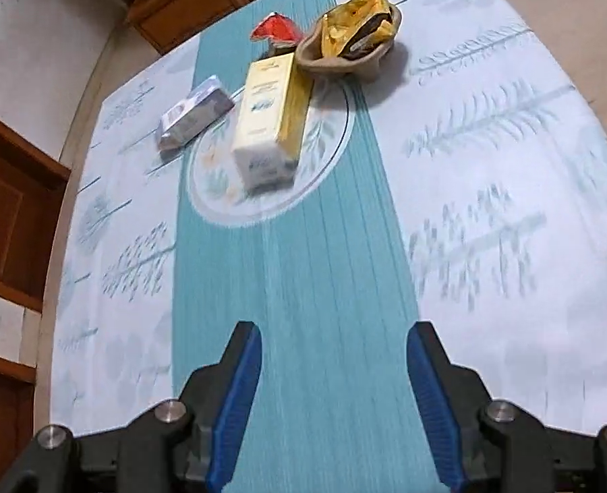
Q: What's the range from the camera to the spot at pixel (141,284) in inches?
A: 16.6 inches.
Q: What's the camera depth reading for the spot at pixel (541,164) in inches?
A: 10.4 inches.
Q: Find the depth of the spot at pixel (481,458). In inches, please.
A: 2.7 inches.
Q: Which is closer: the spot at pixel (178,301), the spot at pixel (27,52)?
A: The spot at pixel (178,301).
